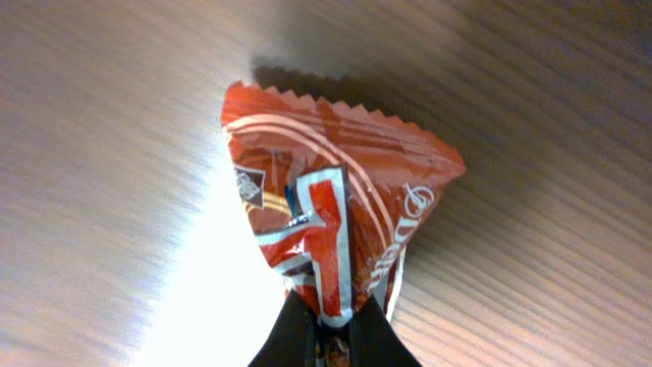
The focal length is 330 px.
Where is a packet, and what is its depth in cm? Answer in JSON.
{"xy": [344, 172], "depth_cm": 7.4}
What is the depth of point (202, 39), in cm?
8.1
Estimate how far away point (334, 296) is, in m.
0.073
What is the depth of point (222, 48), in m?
0.082
